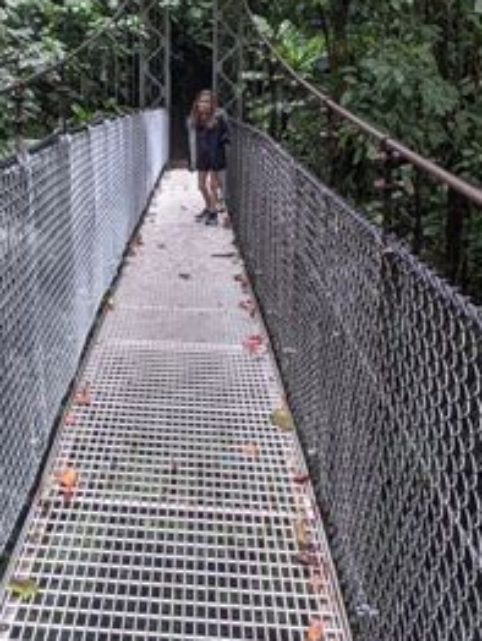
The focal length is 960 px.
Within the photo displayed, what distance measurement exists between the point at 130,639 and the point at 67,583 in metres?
0.26

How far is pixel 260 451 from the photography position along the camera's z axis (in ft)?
10.5

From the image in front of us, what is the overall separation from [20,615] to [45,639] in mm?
109

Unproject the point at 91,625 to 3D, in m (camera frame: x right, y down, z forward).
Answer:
(-0.34, 0.68, 2.20)

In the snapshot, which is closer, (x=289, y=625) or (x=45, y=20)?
(x=289, y=625)

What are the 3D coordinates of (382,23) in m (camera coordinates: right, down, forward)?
(0.74, -1.56, 4.99)

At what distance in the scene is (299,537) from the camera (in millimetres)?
2674

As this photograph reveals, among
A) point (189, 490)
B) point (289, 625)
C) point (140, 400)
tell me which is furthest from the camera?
point (140, 400)

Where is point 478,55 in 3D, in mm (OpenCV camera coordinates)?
(1197, -1343, 4825)

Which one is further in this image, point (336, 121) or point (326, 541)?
point (336, 121)

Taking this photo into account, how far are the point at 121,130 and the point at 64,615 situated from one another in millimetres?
3803

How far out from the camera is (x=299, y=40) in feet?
28.0

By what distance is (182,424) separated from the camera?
3365mm

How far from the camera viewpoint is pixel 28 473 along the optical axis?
8.79 ft

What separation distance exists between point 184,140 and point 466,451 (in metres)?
15.2

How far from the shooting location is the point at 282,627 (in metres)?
2.26

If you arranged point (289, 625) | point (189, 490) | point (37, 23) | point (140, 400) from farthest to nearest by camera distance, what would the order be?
1. point (37, 23)
2. point (140, 400)
3. point (189, 490)
4. point (289, 625)

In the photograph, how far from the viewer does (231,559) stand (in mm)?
2535

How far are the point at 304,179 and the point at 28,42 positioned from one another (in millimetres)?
3073

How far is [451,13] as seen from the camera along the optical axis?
460 cm

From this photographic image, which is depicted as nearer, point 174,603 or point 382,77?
point 174,603

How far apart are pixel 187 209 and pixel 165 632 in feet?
22.0

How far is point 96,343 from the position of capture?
427 centimetres
